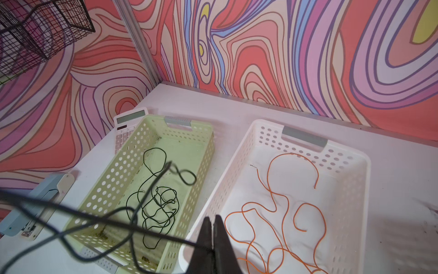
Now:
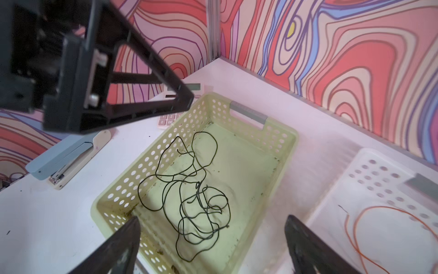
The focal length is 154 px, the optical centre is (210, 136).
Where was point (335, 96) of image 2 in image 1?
[247, 88]
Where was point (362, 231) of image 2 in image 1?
[272, 177]
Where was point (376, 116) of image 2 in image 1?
[276, 94]
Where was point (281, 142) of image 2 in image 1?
[207, 135]
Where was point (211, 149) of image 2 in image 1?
[161, 158]
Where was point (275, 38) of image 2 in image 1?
[194, 58]
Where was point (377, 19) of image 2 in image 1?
[244, 33]
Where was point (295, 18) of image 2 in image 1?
[200, 42]
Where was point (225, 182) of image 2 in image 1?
[173, 179]
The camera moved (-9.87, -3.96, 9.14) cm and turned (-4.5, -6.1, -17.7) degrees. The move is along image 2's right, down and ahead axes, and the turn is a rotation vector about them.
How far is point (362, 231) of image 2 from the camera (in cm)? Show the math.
In image 1: (272, 177)
Lens distortion: small, but non-square pixels can throw off triangulation
Depth by eye ≈ 24.8 cm
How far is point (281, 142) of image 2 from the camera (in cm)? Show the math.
In image 1: (207, 135)
Lens distortion: small
Without the rotation = (207, 135) rotated by (4.5, 6.1, 17.7) degrees = (226, 125)
Parallax in x = 226 − 281 = -55 px
Pixels from centre = 226 − 210 = 16 px
Depth = (focal length × move right − pixels from centre × move ahead) / parallax = (154 × (-9.87) − 16 × 9.14) / (-55) = (-1519.98 − 146.24) / (-55) = -1666.22 / (-55) = 30.3 cm
